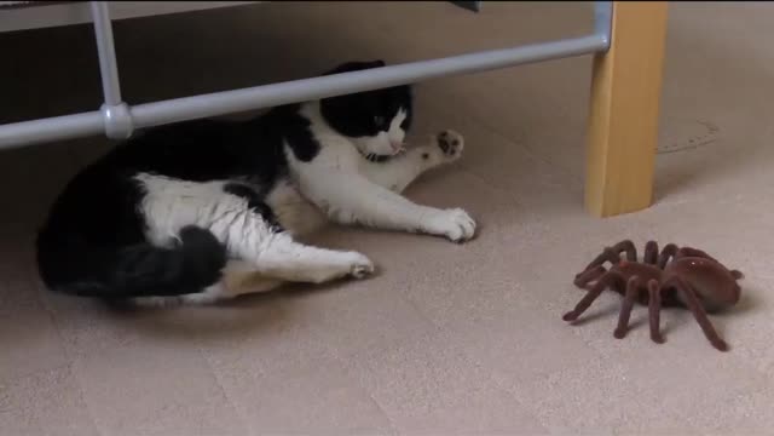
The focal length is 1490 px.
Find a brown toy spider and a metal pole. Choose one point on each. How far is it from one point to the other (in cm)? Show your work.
Brown toy spider: pixel (660, 285), depth ~ 143.6 cm
Metal pole: pixel (353, 82), depth ~ 150.5 cm
Offset across the image ~ 35.9 cm
Depth offset = 150.5 - 143.6 = 6.9 cm
Total distance = sqrt(offset across the image**2 + depth offset**2) = sqrt(35.9**2 + 6.9**2) = 36.6 cm
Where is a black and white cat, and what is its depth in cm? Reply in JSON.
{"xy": [243, 202], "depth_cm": 152.8}
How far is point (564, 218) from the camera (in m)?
1.67
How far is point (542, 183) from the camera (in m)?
1.76
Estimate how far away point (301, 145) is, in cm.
166.0
